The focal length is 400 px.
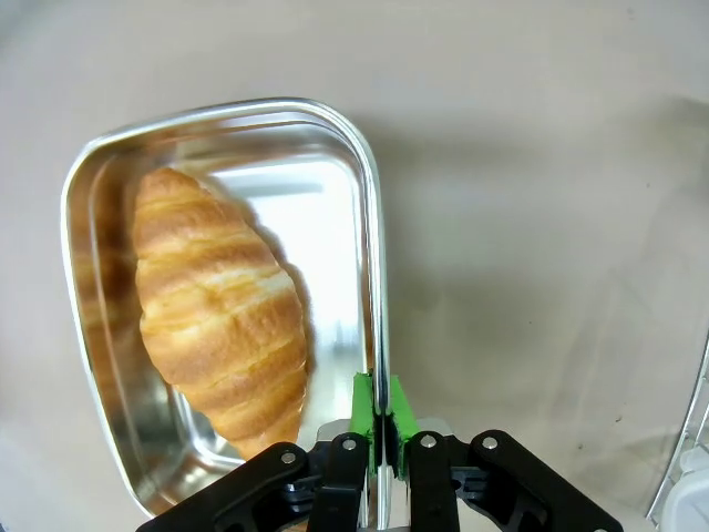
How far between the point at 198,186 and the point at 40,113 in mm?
151

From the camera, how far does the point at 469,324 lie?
0.18m

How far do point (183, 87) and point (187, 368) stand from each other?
0.13 m

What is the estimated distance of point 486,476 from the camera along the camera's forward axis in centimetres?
9.7

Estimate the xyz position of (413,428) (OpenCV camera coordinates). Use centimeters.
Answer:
(1.8, 4.8, 11.8)

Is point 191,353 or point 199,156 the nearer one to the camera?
point 191,353

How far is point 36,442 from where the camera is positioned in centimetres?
24.8

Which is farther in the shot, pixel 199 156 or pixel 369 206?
pixel 199 156

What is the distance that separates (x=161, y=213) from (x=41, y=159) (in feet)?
0.44

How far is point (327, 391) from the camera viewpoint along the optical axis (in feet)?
0.63

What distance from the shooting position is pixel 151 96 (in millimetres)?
173

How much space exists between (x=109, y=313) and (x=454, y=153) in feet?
0.57

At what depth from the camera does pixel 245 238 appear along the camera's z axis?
161 mm

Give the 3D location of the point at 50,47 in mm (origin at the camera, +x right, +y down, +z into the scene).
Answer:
(-197, -147, 174)

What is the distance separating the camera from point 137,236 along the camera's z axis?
0.501 ft

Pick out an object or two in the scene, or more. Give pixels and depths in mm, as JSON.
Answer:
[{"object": "croissant", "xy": [216, 305], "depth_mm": 147}, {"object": "container", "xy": [223, 116], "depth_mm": 136}]

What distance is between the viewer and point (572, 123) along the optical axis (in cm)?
15.1
